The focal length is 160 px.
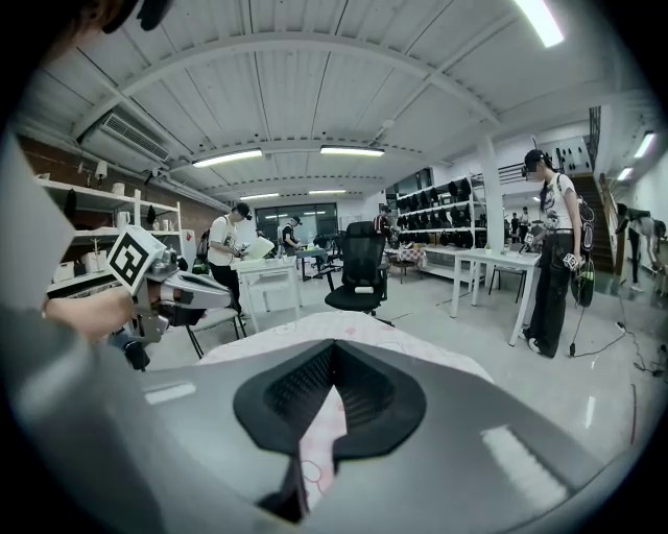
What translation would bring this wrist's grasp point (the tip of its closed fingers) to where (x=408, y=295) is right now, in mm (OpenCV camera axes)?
(1053, 401, 2050)

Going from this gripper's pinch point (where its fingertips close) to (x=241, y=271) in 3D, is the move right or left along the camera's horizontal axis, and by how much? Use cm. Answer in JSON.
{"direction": "left", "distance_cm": 93.0}

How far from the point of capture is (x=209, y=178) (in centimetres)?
286.8

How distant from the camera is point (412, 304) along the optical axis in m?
1.903

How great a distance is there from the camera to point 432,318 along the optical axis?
1.519m

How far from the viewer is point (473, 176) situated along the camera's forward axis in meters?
1.632

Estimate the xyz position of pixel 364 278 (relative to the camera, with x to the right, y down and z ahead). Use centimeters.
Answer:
(27.9, 14.4, 154.9)

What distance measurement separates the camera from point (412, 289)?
235.2 centimetres

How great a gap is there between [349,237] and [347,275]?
40.2cm

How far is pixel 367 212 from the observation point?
4.778 m

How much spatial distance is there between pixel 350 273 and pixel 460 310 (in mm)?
1391

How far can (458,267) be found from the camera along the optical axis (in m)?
1.359

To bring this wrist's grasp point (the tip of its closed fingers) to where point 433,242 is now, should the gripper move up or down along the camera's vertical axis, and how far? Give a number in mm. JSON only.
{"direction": "up", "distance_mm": 474}

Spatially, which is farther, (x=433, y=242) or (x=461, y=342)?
(x=433, y=242)

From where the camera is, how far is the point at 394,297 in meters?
2.164

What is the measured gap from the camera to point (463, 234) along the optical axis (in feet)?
6.628

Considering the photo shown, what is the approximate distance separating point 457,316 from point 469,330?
263 mm

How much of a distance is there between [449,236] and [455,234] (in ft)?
0.465

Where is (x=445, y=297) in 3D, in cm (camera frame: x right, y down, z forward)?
(149.5, 45.9, 190.4)

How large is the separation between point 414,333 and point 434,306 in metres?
0.642

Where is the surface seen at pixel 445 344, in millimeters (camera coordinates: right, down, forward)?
(936, 694, 1119)

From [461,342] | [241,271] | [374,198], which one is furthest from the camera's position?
[374,198]

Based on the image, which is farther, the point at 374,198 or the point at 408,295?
the point at 374,198

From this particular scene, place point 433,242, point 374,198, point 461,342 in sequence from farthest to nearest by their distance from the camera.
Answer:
point 374,198, point 433,242, point 461,342

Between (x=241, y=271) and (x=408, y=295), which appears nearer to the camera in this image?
(x=241, y=271)

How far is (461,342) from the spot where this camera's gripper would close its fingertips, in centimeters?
159.6

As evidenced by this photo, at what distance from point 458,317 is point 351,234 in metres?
1.492
